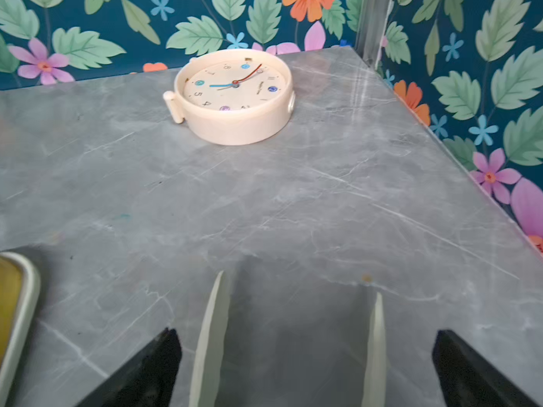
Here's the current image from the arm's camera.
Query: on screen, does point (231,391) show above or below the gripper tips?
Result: Below.
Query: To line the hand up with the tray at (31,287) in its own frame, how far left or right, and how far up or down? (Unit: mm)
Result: Left: 175 millimeters, down: 38 millimeters.
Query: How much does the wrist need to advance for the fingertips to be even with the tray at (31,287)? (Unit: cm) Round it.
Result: 6 centimeters.
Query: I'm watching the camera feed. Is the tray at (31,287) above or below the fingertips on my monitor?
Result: Above.
